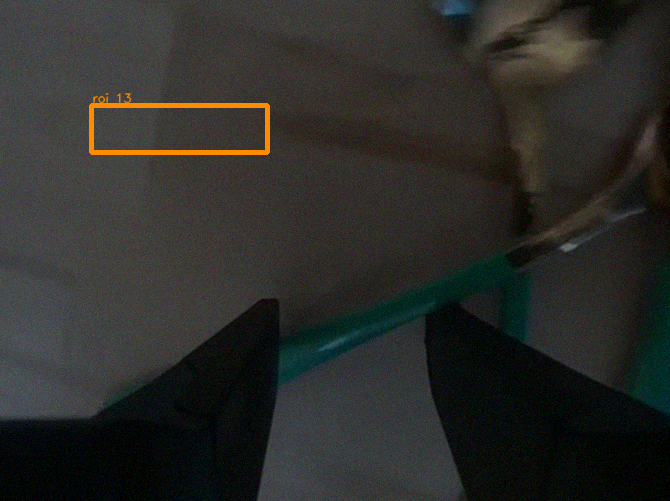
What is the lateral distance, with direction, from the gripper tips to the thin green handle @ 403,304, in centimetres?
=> Right by 0.9 cm
